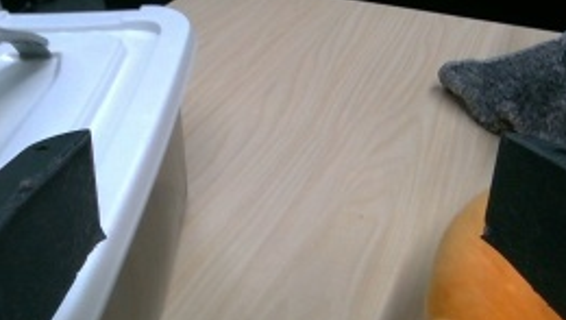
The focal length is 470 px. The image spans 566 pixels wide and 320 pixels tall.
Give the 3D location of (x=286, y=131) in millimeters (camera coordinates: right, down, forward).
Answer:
(2, -25, 402)

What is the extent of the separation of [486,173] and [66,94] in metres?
0.29

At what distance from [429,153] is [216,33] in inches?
11.49

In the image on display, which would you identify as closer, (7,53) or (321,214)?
(7,53)

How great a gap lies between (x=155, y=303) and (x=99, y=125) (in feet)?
0.40

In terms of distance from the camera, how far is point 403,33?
528mm

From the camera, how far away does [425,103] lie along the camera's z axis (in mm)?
428

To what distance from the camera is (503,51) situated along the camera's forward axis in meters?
0.49

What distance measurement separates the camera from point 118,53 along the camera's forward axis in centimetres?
24.6

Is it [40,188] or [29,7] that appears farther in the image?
[29,7]

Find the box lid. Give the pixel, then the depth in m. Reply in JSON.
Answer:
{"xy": [62, 79], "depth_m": 0.227}

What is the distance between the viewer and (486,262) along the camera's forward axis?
0.20m

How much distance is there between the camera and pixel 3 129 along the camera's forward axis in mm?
199

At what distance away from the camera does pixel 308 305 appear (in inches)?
11.06

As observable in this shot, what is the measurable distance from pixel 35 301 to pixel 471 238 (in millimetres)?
186

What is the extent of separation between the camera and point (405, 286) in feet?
0.95

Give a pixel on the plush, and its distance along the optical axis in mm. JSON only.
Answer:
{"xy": [484, 318], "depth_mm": 187}

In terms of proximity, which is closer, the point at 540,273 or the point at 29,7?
the point at 540,273

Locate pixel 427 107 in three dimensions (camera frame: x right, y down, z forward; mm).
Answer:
(126, -47, 422)
